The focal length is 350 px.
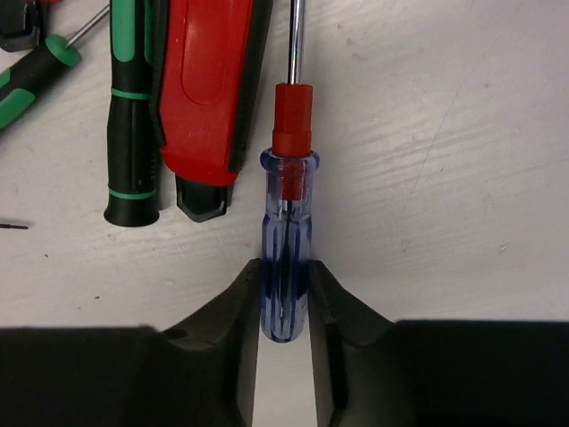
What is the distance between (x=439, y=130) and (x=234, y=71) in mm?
74

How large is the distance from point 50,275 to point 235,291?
10.6 centimetres

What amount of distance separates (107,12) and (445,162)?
0.418 feet

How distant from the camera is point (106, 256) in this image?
0.154 metres

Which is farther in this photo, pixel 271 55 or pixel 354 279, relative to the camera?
pixel 354 279

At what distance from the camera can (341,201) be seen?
137mm

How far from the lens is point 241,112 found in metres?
0.112

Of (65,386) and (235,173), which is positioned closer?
(65,386)

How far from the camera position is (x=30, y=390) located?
0.031 metres

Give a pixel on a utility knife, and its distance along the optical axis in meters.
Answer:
(207, 88), 0.108 meters

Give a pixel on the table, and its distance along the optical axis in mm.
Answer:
(445, 178), 131 mm

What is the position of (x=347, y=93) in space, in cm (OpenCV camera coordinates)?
(2.2, -4.1, 12.2)

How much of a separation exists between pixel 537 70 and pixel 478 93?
0.063ft

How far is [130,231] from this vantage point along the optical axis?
0.488ft

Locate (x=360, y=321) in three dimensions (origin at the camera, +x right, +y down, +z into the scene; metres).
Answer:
(0.018, 0.025, 0.083)

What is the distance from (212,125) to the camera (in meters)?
0.113

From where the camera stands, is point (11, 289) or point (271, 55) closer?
point (271, 55)

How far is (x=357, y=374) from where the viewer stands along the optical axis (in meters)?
0.050

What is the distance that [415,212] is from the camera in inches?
5.39
